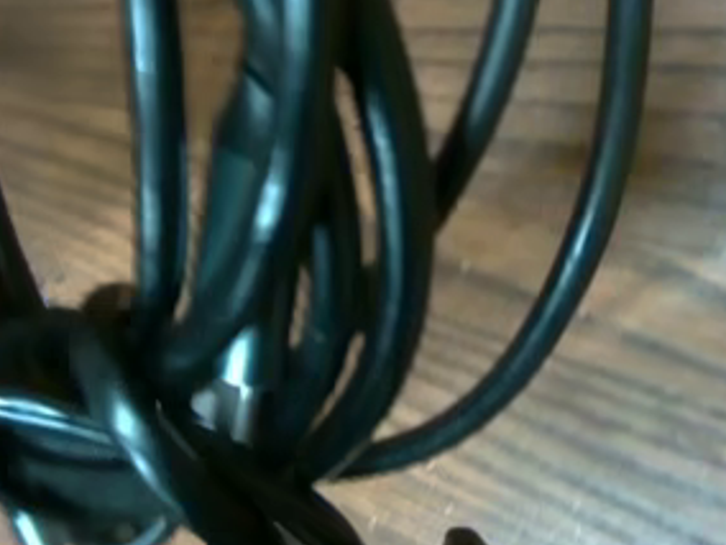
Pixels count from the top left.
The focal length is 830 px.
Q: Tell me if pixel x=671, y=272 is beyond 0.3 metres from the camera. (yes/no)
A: no
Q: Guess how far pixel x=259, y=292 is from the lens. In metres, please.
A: approximately 0.083 metres
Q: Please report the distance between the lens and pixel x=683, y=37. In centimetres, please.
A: approximately 13.2 centimetres
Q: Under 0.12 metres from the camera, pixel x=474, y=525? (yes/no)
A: no
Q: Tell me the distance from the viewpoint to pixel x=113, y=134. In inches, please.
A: approximately 8.1 inches
